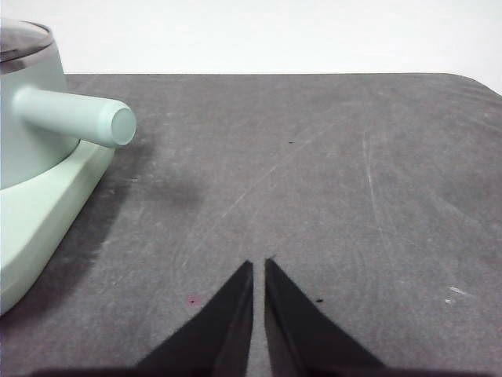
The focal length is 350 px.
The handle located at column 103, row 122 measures 2.7 cm across.
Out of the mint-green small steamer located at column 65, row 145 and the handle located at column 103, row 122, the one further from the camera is the mint-green small steamer.
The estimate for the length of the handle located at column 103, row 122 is 8.7 cm.
